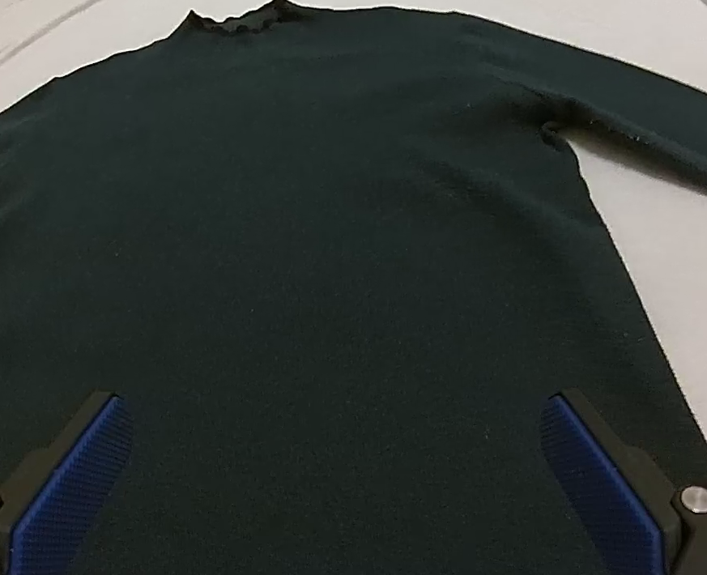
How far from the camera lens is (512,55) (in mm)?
361

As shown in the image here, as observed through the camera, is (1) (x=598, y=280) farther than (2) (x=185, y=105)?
No

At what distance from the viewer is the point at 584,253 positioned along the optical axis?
9.82 inches

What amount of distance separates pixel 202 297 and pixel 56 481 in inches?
7.20

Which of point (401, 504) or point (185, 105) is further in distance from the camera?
point (185, 105)

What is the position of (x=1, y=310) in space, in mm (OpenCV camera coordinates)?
(-219, 19, 253)

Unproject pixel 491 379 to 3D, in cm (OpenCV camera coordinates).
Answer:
(6.3, 4.3, 22.0)

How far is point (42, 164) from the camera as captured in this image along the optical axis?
0.33 meters

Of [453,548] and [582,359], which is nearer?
[453,548]

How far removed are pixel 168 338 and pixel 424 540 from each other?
6.18 inches

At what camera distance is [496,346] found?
22.9cm

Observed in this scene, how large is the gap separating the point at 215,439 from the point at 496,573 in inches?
5.30

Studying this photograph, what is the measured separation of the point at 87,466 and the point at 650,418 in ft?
0.73

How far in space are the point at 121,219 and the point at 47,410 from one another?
0.13 m

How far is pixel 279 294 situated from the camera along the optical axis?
0.832 ft

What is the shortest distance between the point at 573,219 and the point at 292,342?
173mm

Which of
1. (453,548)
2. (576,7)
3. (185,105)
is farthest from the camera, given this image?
(576,7)

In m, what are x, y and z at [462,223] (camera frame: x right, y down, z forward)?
(0.061, -0.035, 0.272)

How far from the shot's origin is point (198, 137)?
331 mm

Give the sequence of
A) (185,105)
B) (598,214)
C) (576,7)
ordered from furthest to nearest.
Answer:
1. (576,7)
2. (185,105)
3. (598,214)

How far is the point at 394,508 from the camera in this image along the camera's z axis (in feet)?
0.63

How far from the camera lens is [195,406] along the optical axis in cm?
22.0

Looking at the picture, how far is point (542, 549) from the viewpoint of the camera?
0.17 meters
